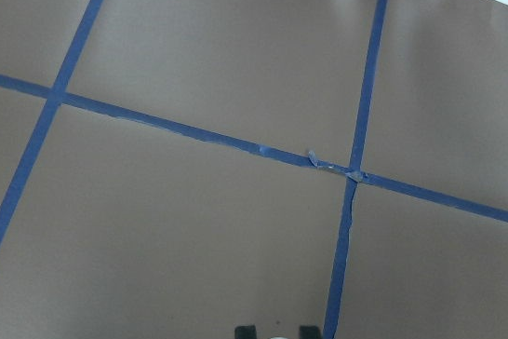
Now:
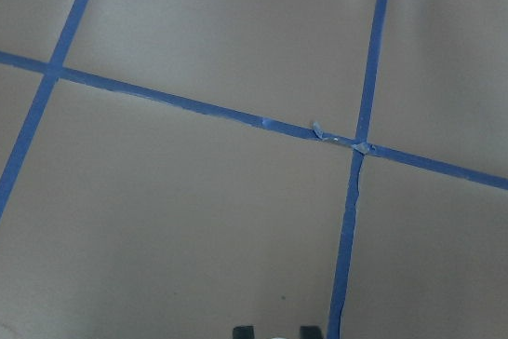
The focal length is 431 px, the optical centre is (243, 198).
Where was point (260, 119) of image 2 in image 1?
[258, 146]
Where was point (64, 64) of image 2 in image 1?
[67, 90]
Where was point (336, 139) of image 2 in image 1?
[330, 167]
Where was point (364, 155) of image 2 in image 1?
[357, 182]
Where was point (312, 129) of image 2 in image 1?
[307, 157]
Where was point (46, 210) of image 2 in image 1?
[47, 234]
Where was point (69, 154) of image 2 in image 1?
[70, 178]
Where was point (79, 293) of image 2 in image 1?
[78, 317]
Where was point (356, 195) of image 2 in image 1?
[349, 222]
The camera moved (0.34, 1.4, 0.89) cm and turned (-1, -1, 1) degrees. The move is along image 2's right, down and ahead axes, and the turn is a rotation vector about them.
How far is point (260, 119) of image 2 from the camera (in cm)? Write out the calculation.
Match in image 1: (258, 146)
Lens distortion: small
With the camera's turn undone = (258, 146) rotated by (1, 1, -1) degrees = (265, 138)
Shift in y = 138 − 119 = 19 px
Pixels from centre = 138 − 198 = -60 px
Depth = (focal length × move down − pixels from centre × move ahead) ÷ shift = (431 × 1.4 − (-60) × 0.89) ÷ 19 = (603.4 − (-53.4)) ÷ 19 = 656.8 ÷ 19 = 34.6 cm
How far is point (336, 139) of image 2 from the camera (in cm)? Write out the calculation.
Match in image 1: (330, 167)
Lens distortion: small
With the camera's turn undone = (330, 167) rotated by (1, 1, -1) degrees = (337, 158)
Shift in y = 158 − 139 = 19 px
Pixels from centre = 158 − 198 = -40 px
Depth = (focal length × move down − pixels from centre × move ahead) ÷ shift = (431 × 1.4 − (-40) × 0.89) ÷ 19 = (603.4 − (-35.6)) ÷ 19 = 639 ÷ 19 = 33.6 cm
